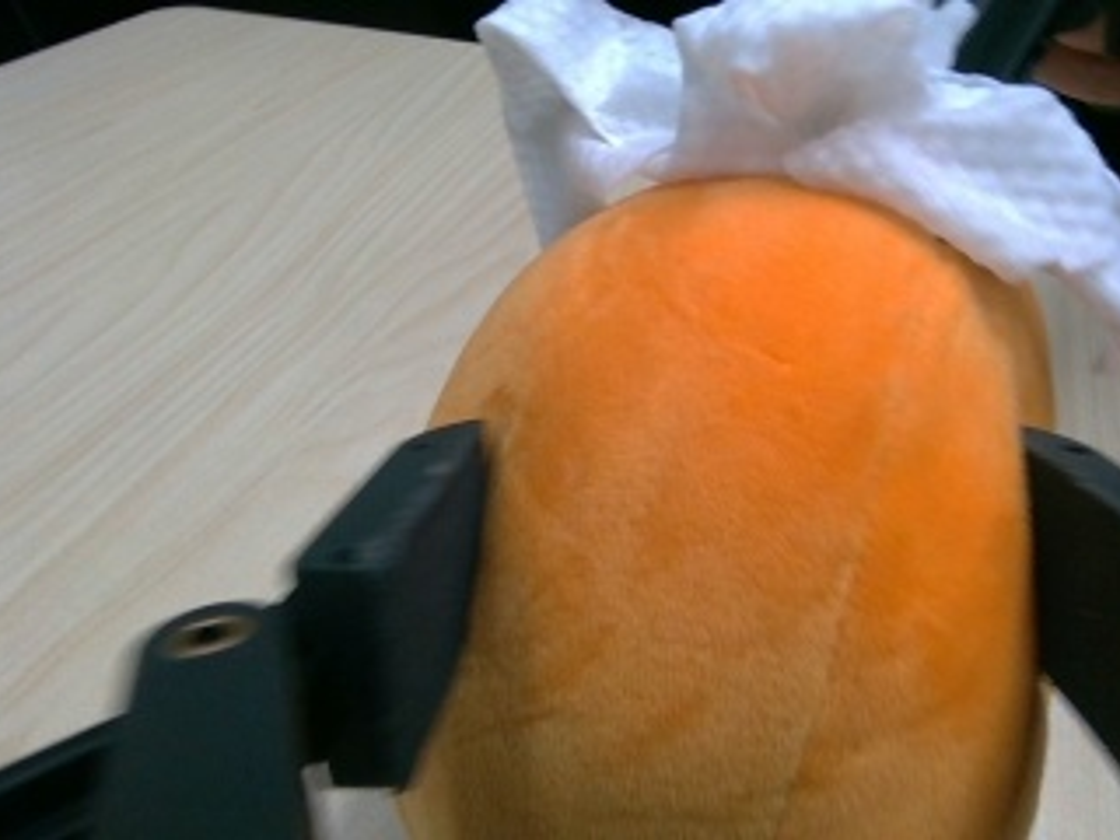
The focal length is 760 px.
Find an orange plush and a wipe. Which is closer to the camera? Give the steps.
Orange plush: pixel (754, 372), depth ~ 8.0 cm
Wipe: pixel (810, 92), depth ~ 10.5 cm
Depths: 8.0 < 10.5
Closer: orange plush
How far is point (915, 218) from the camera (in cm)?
9.1
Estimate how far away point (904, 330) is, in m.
0.081
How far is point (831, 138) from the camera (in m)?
0.096
